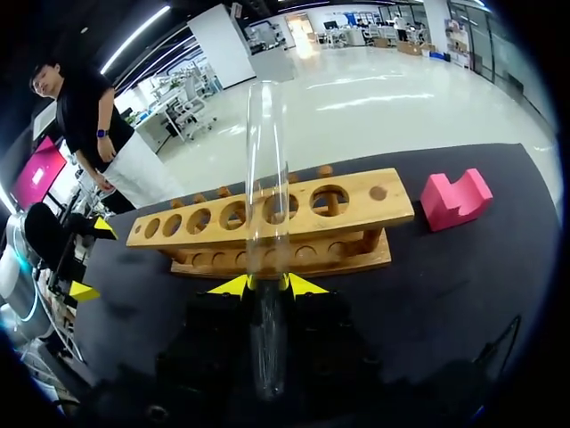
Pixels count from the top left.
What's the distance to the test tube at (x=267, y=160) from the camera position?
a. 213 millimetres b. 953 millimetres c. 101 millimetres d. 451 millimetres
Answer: c
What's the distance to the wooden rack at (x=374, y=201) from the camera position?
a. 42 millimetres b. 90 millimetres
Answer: b
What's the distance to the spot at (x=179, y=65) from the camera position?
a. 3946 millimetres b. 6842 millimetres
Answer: a
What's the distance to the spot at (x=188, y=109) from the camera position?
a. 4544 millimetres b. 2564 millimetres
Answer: b
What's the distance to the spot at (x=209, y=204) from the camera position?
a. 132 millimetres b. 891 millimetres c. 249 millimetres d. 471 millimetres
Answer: a
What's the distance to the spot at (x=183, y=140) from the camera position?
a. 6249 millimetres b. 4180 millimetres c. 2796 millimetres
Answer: c
